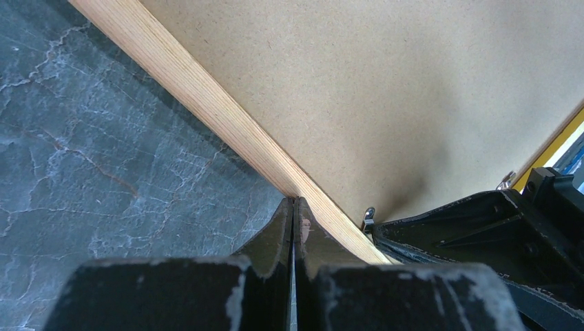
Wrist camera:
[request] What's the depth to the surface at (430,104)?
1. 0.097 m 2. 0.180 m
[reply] 2
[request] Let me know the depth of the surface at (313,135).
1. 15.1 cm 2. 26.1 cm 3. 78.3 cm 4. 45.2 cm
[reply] 1
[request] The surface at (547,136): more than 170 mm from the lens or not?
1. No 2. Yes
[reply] 2
